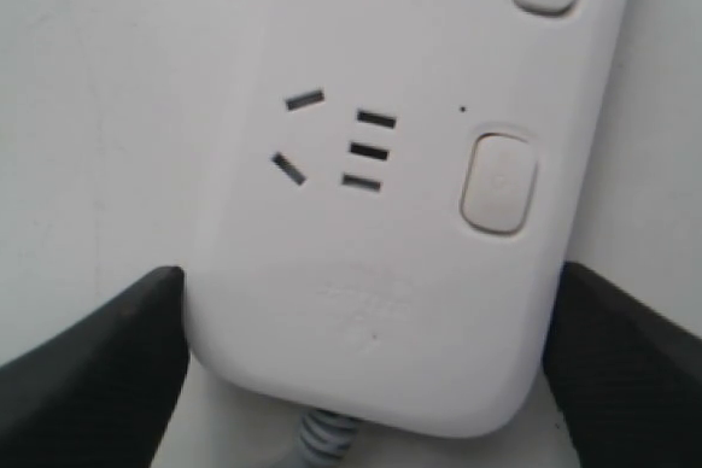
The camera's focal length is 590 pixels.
[INFO] the power strip @ (390,249) left/right from fingers: Right by 0.3 centimetres.
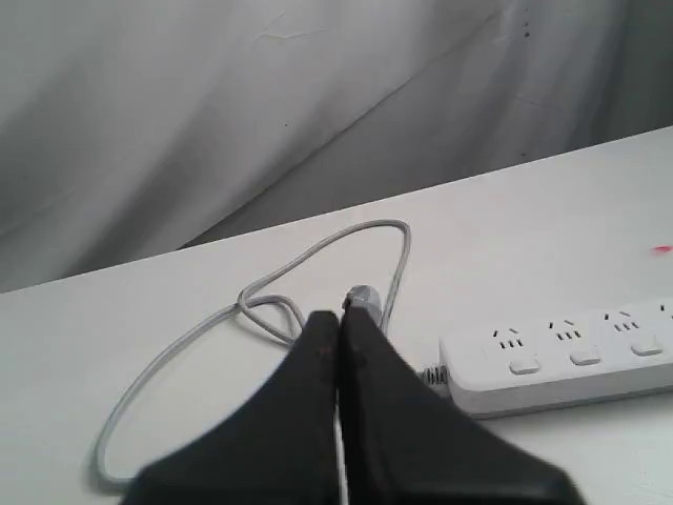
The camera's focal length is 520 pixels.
[INFO] the plug @ (362,297) left/right from fingers: Right by 2.3 centimetres.
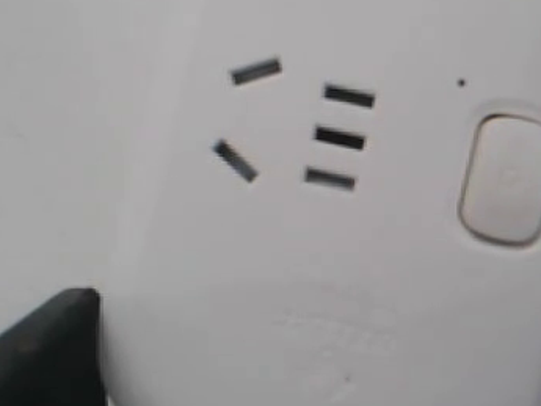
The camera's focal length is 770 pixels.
[INFO] the power strip @ (350,298) left/right from fingers: Right by 0.1 centimetres.
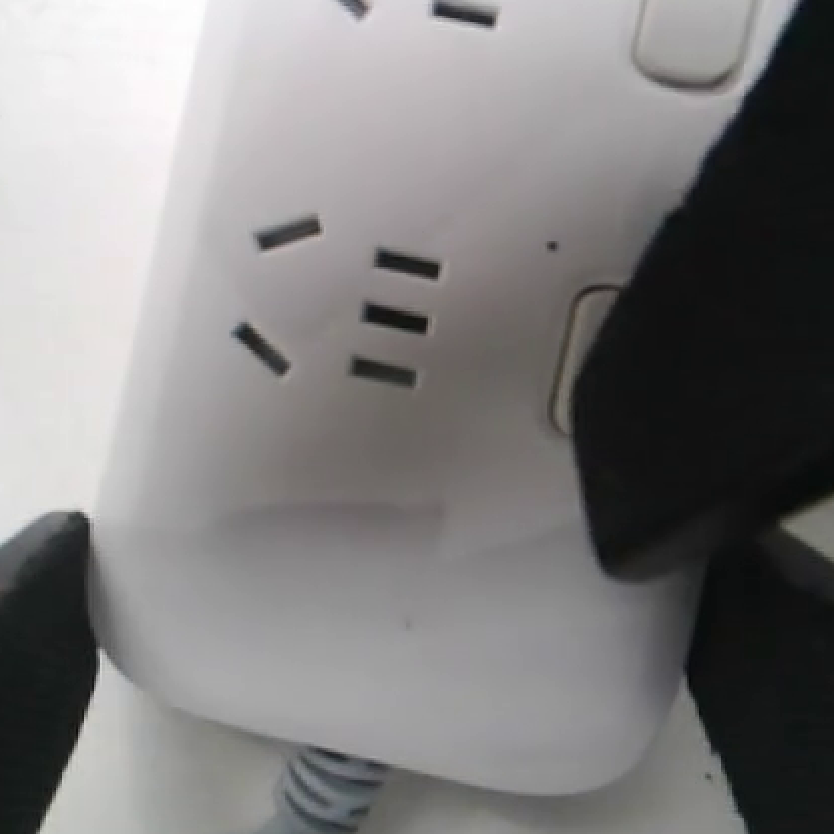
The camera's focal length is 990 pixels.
[INFO] the end switch @ (573,352) left/right from fingers: Right by 1.9 centimetres.
